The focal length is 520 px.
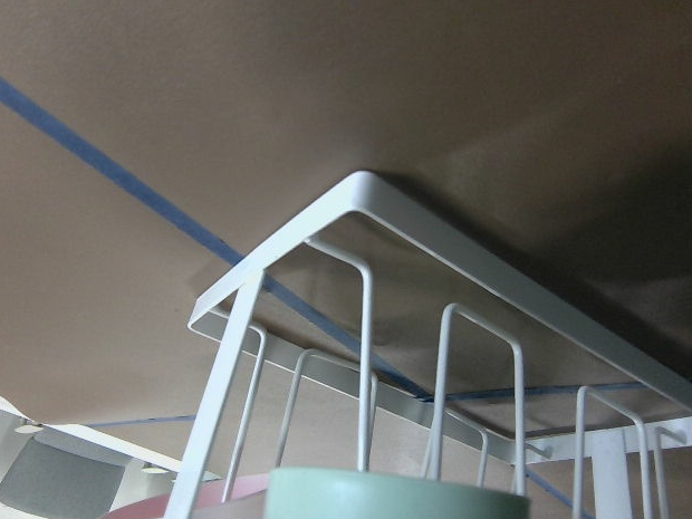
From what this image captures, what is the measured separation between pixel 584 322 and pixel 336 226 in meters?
0.099

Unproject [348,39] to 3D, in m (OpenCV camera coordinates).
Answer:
(0.001, -0.050, 0.118)

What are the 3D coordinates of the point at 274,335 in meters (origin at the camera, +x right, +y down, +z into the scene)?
(-0.036, 0.038, 0.261)

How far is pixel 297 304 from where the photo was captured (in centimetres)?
22.9

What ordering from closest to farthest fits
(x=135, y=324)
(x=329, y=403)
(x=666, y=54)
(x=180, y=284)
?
(x=666, y=54) → (x=180, y=284) → (x=135, y=324) → (x=329, y=403)

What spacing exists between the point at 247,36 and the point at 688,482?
1.305 feet

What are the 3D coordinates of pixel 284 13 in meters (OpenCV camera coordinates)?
(-0.014, -0.054, 0.115)

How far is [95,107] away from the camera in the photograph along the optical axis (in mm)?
149

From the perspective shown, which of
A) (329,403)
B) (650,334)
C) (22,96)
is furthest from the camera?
(329,403)

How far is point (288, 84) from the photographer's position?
0.131m

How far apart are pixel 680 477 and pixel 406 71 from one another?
1.172 ft

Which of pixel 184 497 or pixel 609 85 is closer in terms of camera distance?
pixel 609 85

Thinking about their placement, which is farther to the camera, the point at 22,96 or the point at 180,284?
the point at 180,284

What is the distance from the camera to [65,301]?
27.0cm

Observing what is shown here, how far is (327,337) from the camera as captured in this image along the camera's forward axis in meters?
0.252

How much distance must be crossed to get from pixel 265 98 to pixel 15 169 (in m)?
0.104

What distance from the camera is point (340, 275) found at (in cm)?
20.3

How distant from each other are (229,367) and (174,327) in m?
0.118

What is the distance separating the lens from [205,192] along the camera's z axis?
173 millimetres

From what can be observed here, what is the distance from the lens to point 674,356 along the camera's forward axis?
0.212 m

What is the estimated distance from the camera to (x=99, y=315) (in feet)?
0.906

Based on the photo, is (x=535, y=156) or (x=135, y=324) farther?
(x=135, y=324)

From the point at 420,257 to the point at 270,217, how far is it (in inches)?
2.13
